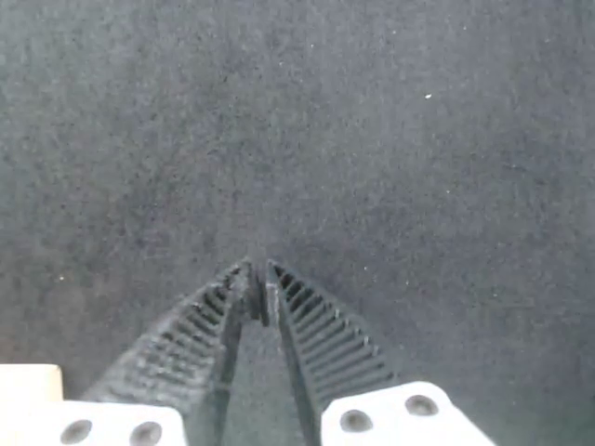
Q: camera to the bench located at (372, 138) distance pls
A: ~0.136 m
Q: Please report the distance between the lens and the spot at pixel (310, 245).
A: ~0.137 m
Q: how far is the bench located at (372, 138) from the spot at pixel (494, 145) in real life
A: ~0.039 m
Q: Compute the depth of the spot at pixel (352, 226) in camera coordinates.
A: ~0.137 m
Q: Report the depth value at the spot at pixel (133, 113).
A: ~0.137 m
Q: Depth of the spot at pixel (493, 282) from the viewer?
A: ~0.137 m
